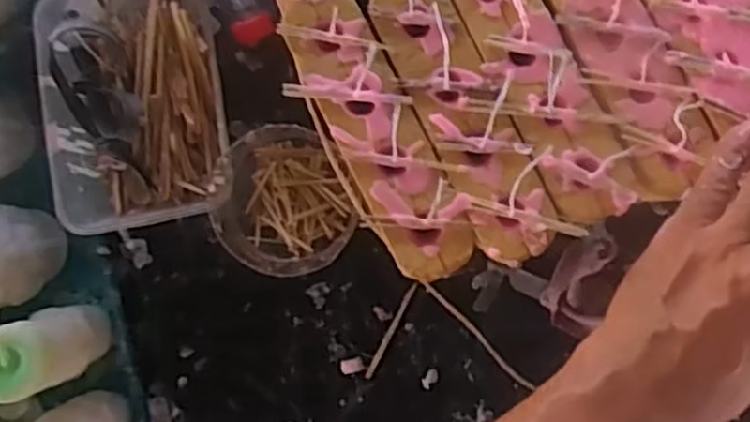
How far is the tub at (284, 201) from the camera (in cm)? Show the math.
Edge pixels: (284, 124), (284, 278)
Physical size ≈ 11.5 cm
Size in the image = 278 - 124 = 154 px
Focal length ≈ 740 px
Depth = focal length * physical size / size in the image = 740 * 11.5 / 154 = 55.3 cm
